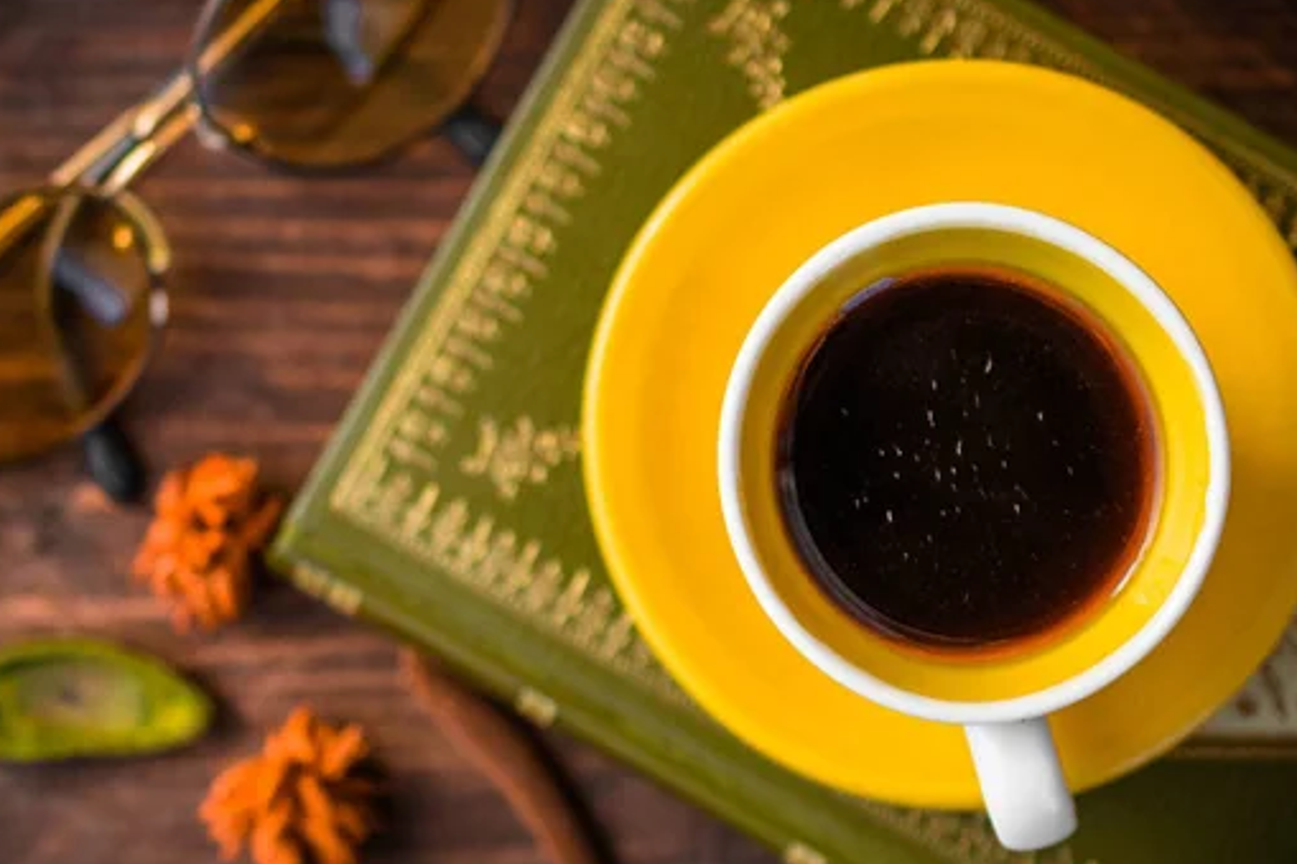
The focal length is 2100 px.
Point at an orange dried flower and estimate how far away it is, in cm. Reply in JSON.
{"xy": [294, 804], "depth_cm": 40.8}
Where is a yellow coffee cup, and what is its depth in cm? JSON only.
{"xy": [1096, 630], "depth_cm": 31.8}
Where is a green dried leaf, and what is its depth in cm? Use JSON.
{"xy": [70, 704], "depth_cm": 41.9}
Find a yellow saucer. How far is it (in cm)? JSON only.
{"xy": [839, 194], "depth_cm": 33.7}
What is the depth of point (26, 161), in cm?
43.1
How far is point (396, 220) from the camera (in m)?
0.422
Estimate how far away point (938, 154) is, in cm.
33.7
